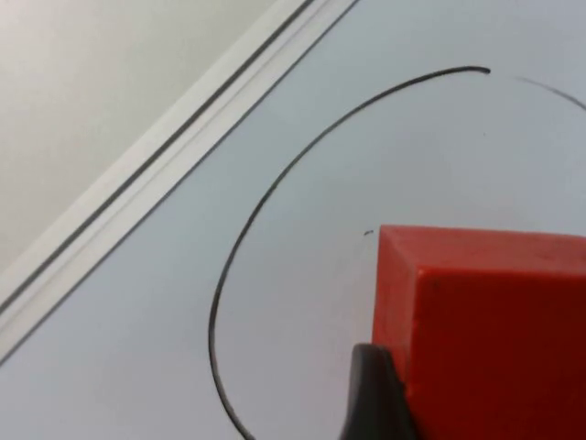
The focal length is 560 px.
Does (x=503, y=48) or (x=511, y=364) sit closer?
(x=511, y=364)

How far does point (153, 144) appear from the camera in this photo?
0.542 ft

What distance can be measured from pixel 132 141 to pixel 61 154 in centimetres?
2.1

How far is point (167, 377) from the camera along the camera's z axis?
0.500ft

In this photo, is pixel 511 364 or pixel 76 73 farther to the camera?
pixel 76 73

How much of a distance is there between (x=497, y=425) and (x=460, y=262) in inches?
1.01

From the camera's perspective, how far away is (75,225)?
0.161 meters

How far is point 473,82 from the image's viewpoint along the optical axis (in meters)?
0.168

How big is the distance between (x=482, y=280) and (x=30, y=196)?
0.436ft

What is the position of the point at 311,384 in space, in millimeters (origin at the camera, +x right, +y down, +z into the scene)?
(5, 40, 152)

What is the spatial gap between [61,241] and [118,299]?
2.4 centimetres

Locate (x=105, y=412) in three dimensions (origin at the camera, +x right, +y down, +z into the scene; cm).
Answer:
(-5.0, 4.7, 15.1)

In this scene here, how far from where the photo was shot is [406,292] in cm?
9.2

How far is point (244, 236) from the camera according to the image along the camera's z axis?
0.523 ft

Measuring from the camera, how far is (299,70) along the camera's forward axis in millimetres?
169

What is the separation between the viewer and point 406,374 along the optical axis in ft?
0.291

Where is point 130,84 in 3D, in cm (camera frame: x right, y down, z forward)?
(-4.9, -4.6, 17.0)

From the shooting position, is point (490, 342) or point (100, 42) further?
point (100, 42)

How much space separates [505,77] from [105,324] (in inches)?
5.38

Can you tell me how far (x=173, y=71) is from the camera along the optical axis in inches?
6.75
